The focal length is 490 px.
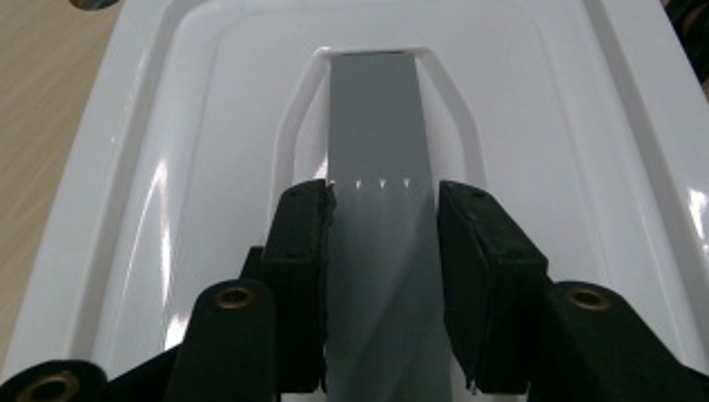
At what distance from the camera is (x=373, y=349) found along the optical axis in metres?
0.091

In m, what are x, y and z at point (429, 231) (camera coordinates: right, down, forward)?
(0.015, 0.006, 0.100)

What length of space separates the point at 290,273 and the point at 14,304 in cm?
25.4

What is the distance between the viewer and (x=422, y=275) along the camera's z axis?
3.82 inches

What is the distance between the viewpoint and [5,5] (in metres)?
0.354

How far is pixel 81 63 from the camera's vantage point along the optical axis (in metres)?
0.327

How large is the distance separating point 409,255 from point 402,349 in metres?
0.018

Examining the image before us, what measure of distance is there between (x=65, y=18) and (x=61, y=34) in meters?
0.015

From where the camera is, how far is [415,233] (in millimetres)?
100

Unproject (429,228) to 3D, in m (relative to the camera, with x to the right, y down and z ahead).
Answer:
(0.015, 0.006, 0.100)

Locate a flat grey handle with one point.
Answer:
[377, 117]

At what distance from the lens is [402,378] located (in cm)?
8.9

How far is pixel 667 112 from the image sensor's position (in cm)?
11.8

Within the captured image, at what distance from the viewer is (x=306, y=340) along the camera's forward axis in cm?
7.7

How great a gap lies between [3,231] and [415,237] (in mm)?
278
